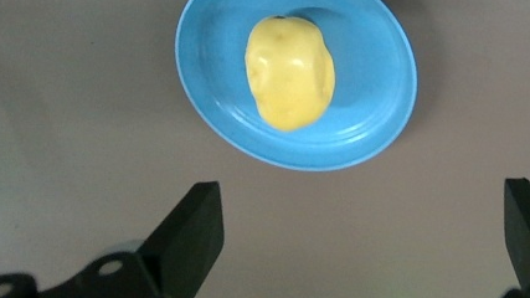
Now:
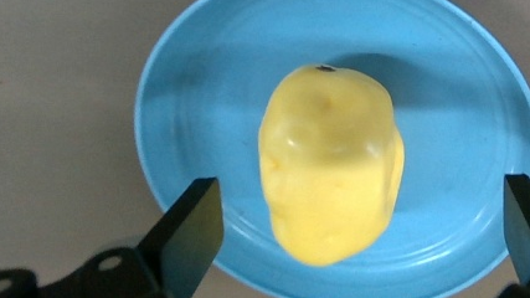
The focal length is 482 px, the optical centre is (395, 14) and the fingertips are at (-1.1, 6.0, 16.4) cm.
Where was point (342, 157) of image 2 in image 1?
[290, 65]
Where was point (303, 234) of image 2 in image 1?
[273, 110]
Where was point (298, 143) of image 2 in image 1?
[265, 59]
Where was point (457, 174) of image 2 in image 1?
[372, 81]
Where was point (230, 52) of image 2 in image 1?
[227, 11]
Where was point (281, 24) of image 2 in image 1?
out of view
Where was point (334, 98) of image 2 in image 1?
[283, 33]
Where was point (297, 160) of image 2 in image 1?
[265, 68]
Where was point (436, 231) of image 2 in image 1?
[362, 118]
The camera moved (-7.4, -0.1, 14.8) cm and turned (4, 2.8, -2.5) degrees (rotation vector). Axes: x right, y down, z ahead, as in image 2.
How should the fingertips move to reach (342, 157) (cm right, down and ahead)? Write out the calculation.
Same point in image 1: (290, 65)
Lens distortion: small
Without the rotation = (290, 65) rotated by (-4, -2.8, 2.5) degrees = (261, 95)
Disparity in x = 261 - 342 = -81 px
Pixels from centre = 261 - 395 = -134 px
Depth = (focal length * move right - pixels from centre * move ahead) / disparity = (482 * (-7.4) - (-134) * 14.8) / (-81) = (-3566.8 - (-1983.2)) / (-81) = -1583.6 / (-81) = 19.6 cm
Right of the camera = (x - centre x) * depth / focal length = (342 - 395) * 19.6 / 482 = -2.2 cm
Down from the camera = (y - centre y) * depth / focal length = (157 - 14) * 19.6 / 482 = 5.8 cm
Offset = (right, down, depth) - fingertips = (-2.2, 5.8, 19.6) - (-1.1, 6.0, 16.4) = (-1.1, -0.2, 3.2) cm
Would closing now pinch that exact spot? no
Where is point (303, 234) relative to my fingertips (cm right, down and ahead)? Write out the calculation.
Same point in image 1: (273, 110)
Lens distortion: small
Without the rotation = (273, 110) rotated by (-4, -2.8, 2.5) degrees = (240, 141)
Disparity in y = 141 - 234 = -93 px
Pixels from centre = 141 - 14 = 127 px
Depth = (focal length * move down - pixels from centre * move ahead) / disparity = (482 * (-0.1) - 127 * 14.8) / (-93) = (-48.2 - 1879.6) / (-93) = -1927.8 / (-93) = 20.7 cm
Right of the camera = (x - centre x) * depth / focal length = (303 - 395) * 20.7 / 482 = -4.0 cm
Down from the camera = (y - centre y) * depth / focal length = (234 - 14) * 20.7 / 482 = 9.4 cm
Offset = (right, down, depth) - fingertips = (-4.0, 9.4, 20.7) - (-1.1, 6.0, 16.4) = (-2.9, 3.4, 4.3) cm
Would closing now pinch that exact spot? no
